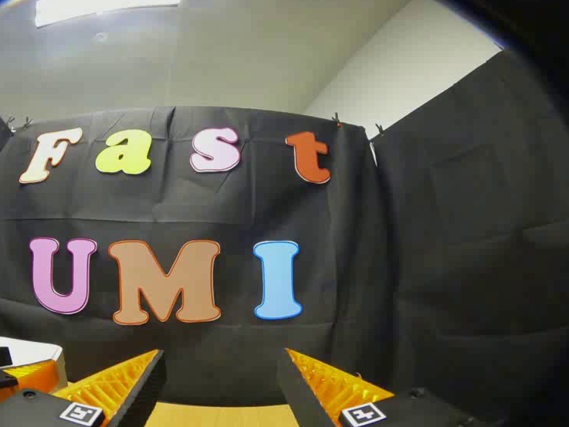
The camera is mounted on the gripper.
The surface at (235,399) lies at roughly 58.6 centimeters from the camera.
The surface at (272,296) lies at roughly 75.6 centimeters from the camera.
The surface at (397,343) lies at roughly 78.3 centimeters from the camera.
The surface at (226,275) lies at roughly 74.5 centimeters from the camera.
The surface at (393,320) lies at roughly 82.9 centimeters from the camera.
